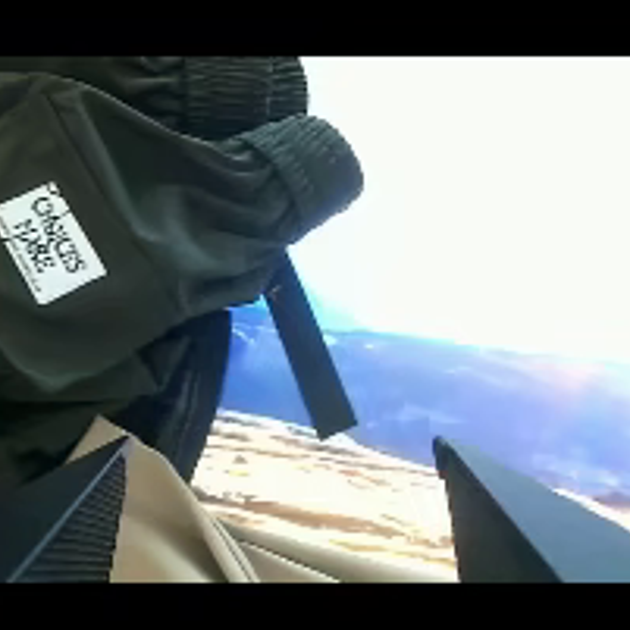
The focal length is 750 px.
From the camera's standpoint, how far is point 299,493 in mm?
435

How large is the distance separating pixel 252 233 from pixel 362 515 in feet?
0.579

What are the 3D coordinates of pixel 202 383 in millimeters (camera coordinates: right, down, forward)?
(-63, 38, 416)

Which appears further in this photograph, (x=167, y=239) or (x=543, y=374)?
(x=543, y=374)

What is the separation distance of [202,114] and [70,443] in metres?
0.181

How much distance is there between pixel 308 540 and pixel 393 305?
155 mm

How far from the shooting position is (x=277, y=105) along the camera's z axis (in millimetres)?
419

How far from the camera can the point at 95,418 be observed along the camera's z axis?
357 millimetres

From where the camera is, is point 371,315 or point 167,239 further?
point 371,315

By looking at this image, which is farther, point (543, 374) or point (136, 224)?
point (543, 374)

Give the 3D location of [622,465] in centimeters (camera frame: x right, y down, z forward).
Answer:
(18.6, 9.2, 46.3)

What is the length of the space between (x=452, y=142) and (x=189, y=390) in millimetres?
248

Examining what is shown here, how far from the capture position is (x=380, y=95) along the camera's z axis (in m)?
0.521

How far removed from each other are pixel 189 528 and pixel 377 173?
0.873 ft

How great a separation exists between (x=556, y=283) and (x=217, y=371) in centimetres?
22.6

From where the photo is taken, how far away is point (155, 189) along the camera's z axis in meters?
0.355

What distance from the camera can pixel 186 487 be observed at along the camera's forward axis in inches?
14.04

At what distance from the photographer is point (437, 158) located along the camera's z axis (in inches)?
20.06

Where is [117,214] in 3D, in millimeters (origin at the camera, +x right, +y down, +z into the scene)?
(-90, -46, 339)

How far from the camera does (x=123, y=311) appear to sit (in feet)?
1.103

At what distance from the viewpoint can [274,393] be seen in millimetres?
454
